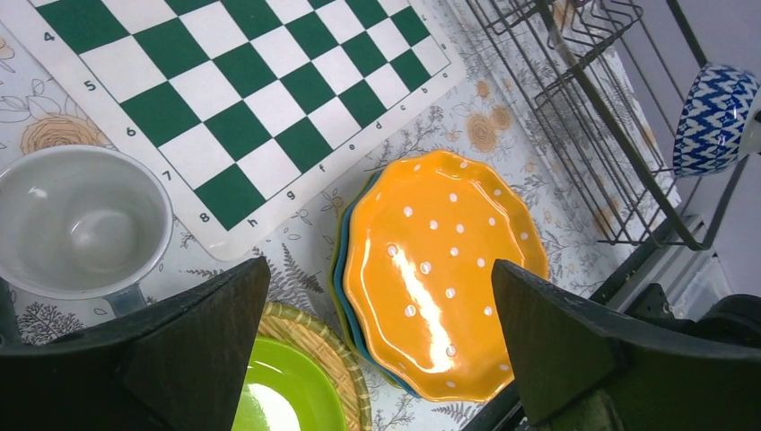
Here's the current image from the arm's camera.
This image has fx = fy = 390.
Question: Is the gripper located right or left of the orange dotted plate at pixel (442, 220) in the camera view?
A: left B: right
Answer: A: left

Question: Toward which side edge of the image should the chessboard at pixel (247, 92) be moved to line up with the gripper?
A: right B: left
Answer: A: right

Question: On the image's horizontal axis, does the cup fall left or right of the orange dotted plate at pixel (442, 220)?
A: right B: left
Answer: B: left

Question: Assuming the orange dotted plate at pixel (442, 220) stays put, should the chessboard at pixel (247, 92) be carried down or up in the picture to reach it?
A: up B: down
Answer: B: down

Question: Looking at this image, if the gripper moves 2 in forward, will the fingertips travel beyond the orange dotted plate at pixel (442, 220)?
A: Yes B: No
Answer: B: No

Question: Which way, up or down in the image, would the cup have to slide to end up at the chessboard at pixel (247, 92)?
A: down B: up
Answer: B: up

